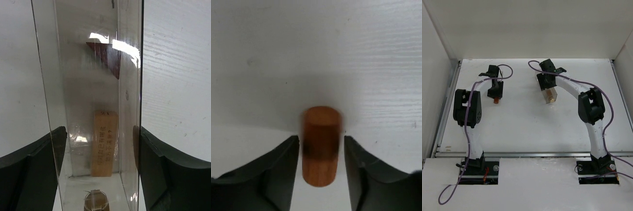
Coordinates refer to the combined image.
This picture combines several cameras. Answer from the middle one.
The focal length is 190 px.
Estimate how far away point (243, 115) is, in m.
0.153
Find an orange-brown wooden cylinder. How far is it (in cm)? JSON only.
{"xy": [321, 157], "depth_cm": 15.0}
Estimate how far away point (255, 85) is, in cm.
14.0
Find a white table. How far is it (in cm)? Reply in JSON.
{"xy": [403, 67], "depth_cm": 13.0}
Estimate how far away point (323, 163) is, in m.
0.152
